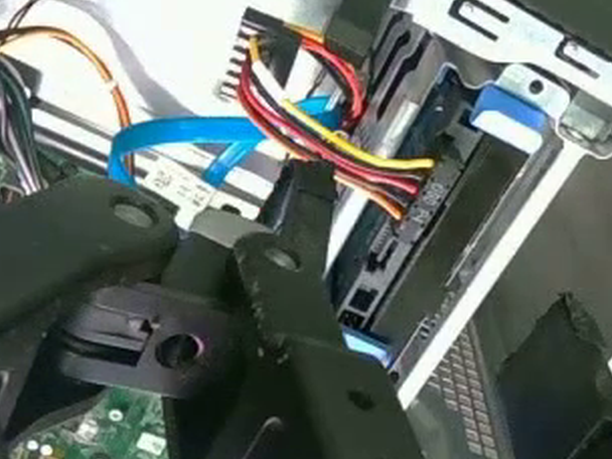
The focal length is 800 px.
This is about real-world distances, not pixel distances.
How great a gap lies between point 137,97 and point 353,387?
28.3cm

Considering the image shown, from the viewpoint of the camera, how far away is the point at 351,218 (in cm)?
20.8

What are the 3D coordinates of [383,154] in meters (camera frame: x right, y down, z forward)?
(0.019, -0.018, 0.200)

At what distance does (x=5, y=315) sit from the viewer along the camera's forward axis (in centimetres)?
8.1

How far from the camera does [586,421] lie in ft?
0.389

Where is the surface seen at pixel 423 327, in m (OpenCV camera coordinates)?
(0.032, 0.027, 0.216)

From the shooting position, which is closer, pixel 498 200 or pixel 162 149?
pixel 498 200

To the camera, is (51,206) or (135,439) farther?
(135,439)

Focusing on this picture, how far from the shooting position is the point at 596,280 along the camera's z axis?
26.2cm

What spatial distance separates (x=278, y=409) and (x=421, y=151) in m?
0.120

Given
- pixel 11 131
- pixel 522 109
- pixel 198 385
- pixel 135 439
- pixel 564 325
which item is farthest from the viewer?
pixel 135 439

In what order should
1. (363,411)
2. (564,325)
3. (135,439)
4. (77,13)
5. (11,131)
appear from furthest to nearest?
(135,439), (77,13), (11,131), (564,325), (363,411)

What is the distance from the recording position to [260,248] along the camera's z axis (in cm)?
11.5

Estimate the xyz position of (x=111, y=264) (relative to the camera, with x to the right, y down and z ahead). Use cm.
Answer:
(-2.2, 0.4, 9.6)

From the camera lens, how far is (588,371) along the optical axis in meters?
0.125

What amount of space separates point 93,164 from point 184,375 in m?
0.261

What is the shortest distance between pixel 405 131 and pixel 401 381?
0.233ft

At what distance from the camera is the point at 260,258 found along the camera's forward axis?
0.367 ft

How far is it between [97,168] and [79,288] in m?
0.275

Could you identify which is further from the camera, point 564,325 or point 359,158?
point 359,158

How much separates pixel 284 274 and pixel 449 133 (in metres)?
0.095

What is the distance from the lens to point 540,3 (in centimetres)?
15.8

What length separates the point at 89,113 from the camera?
13.51 inches
